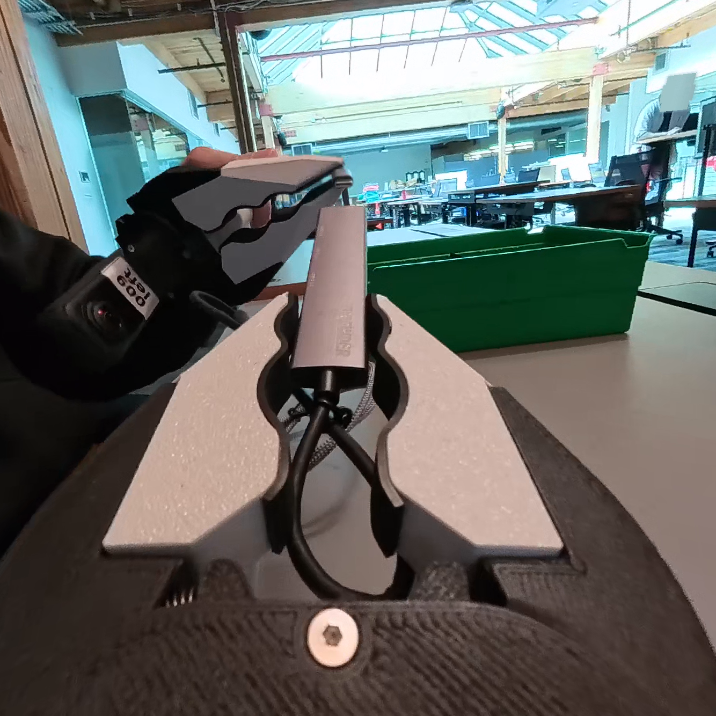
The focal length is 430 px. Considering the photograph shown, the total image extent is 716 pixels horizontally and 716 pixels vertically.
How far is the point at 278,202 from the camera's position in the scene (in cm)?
186.4

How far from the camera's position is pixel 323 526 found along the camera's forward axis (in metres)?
0.24

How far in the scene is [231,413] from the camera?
8.5 centimetres

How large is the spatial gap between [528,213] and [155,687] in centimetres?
393.5

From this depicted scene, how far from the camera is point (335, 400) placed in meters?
0.12

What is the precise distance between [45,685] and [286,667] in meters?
0.03

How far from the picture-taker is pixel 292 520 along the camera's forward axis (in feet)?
0.29

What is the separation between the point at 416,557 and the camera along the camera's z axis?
0.252 ft

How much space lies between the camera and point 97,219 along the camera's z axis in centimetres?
471.0

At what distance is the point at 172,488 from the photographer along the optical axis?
0.07 m

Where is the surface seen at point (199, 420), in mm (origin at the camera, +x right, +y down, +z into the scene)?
(-31, 12, 83)

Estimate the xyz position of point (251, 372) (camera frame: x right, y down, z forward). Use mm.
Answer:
(-24, 3, 96)

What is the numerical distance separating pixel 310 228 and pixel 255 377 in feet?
0.53

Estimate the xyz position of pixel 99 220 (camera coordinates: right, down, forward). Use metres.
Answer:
(-2.984, -1.590, 4.711)

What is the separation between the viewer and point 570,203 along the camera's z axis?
10.941 ft

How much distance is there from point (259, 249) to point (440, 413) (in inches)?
7.66
